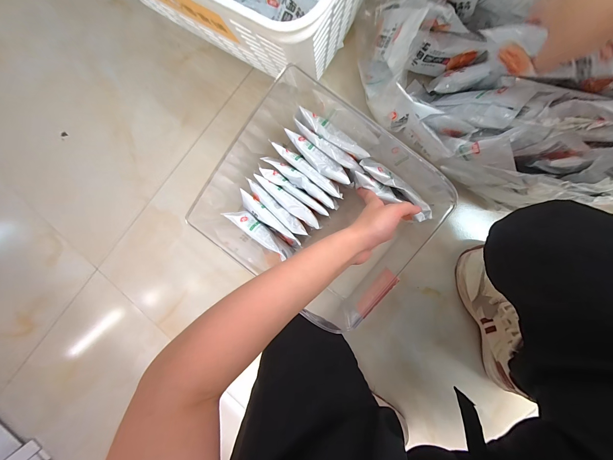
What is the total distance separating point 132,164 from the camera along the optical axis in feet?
1.651

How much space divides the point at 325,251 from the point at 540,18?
0.989 feet

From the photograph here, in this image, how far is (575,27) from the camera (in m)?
0.214

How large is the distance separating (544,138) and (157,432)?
17.20 inches

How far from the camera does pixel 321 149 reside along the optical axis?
0.392 metres

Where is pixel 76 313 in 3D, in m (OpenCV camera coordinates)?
(-0.534, 0.194, 0.597)

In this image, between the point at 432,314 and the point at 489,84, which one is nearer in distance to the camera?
the point at 489,84

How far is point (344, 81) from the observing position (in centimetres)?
45.2

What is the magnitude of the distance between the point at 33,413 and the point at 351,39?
1.031m

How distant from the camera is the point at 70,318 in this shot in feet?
1.928

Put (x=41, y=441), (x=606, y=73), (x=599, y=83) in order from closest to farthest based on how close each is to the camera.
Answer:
1. (x=606, y=73)
2. (x=599, y=83)
3. (x=41, y=441)

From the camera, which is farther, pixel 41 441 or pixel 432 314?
pixel 41 441

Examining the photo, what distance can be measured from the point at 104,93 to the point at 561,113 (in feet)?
2.361

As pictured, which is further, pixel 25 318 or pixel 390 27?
pixel 25 318

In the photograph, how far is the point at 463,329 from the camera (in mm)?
459

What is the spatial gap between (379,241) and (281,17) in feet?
1.190

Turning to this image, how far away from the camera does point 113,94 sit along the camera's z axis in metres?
0.492

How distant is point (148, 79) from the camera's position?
486 mm

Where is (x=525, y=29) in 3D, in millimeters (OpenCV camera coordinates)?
(228, -208, 267)

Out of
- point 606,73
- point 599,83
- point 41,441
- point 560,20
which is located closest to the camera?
point 560,20

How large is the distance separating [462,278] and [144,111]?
0.656m

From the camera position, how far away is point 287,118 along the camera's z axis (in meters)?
0.410

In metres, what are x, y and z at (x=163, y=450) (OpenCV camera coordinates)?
(-0.084, 0.130, 0.152)
